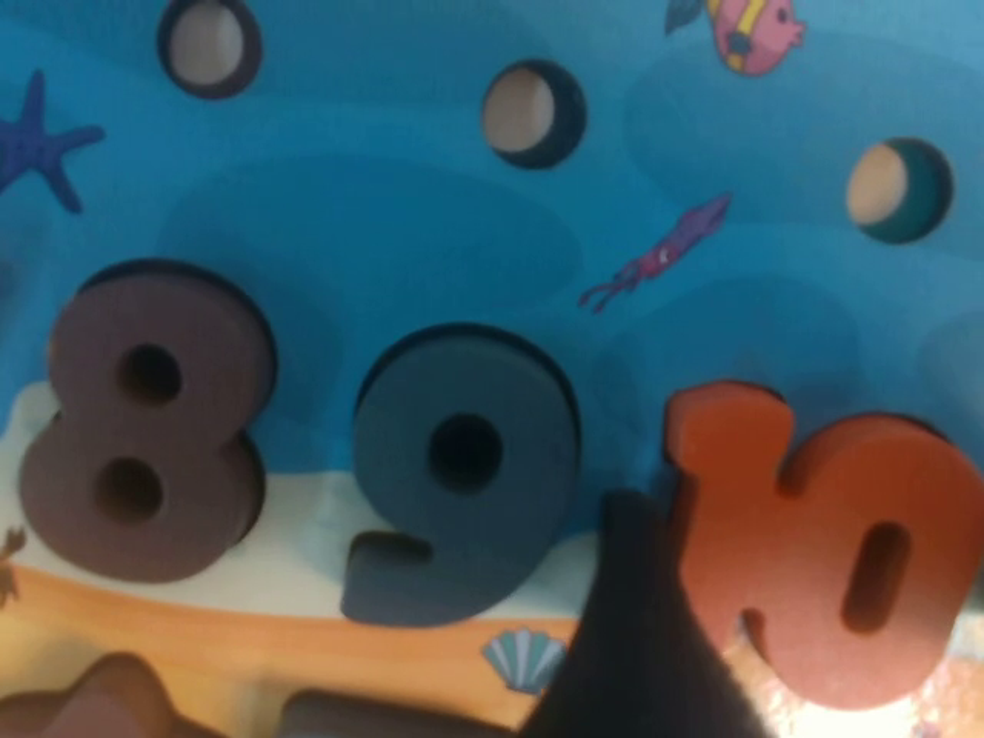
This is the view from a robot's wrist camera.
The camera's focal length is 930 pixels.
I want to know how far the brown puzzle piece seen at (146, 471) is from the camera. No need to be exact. 124 mm or so.
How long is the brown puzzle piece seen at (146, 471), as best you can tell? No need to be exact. Somewhere around 40 mm.
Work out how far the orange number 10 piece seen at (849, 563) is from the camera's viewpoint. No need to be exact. About 116 mm from the camera.
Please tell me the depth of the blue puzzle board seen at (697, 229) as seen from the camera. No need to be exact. It's about 114 mm away.
